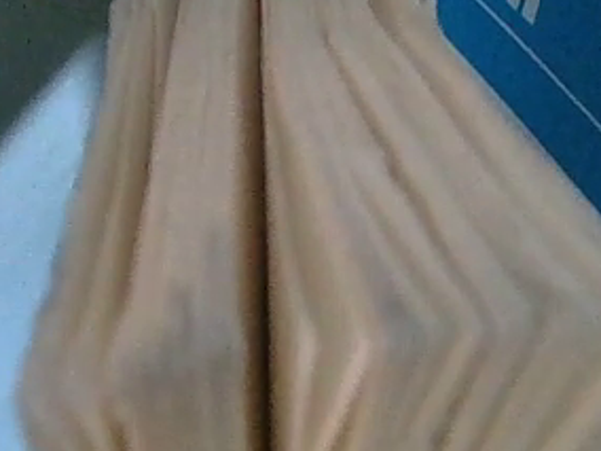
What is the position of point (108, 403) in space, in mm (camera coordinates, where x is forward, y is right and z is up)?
(50, -12, -11)

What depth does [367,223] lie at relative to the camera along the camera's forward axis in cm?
5.6

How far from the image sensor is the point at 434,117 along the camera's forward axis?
6.5 centimetres

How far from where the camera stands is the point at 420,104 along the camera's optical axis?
0.066 meters

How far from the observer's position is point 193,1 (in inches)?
2.93

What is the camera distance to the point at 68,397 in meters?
0.051

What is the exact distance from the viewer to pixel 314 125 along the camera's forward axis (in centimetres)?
6.2

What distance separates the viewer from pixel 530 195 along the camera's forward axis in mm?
61

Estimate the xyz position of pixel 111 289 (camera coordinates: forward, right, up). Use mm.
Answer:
(56, -13, -4)

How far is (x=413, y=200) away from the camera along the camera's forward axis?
0.059 m
